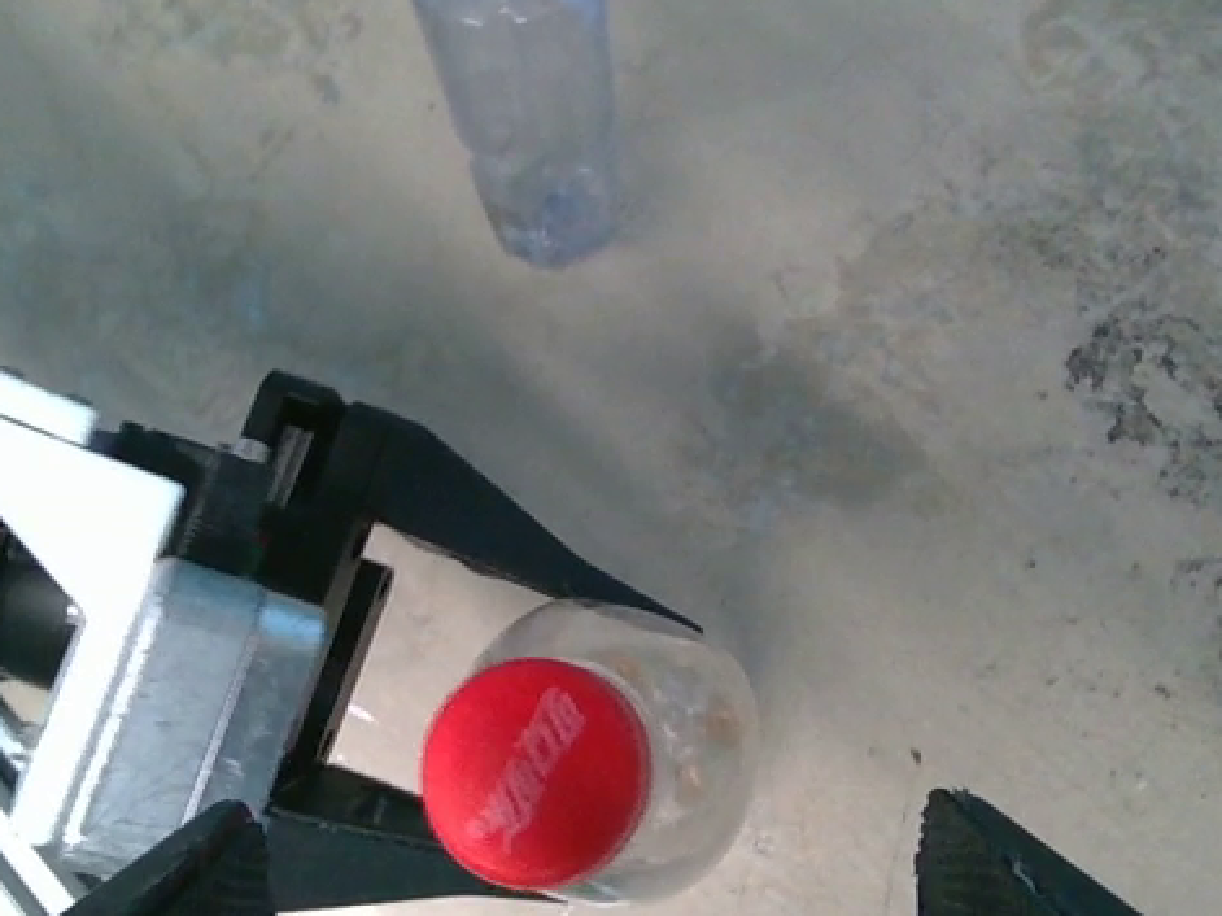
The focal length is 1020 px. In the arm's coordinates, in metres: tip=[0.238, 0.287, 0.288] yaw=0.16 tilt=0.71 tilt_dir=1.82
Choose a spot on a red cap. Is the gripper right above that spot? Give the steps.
Red cap: pixel (538, 784)
Going straight down, the gripper lands at: (616, 822)
Offset right in the picture ≈ -0.009 m
Offset up in the picture ≈ 0.006 m
Picture right, in the arm's axes = (cos(yaw), sin(yaw)) = (cos(0.16), sin(0.16)) = (0.987, 0.159)
Picture up, in the arm's axes = (-sin(yaw), cos(yaw)) = (-0.159, 0.987)
Move = offset right * picture right + offset up * picture up = -0.009 * (0.987, 0.159) + 0.006 * (-0.159, 0.987) = (-0.010, 0.004) m
New position = tip + move = (0.238, 0.287) + (-0.010, 0.004) = (0.228, 0.291) m
Distance to move = sqrt((-0.010)^2 + 0.004^2) = 0.011 m
Lined up (within 0.02 m)? 0.011 < 0.02, so yes
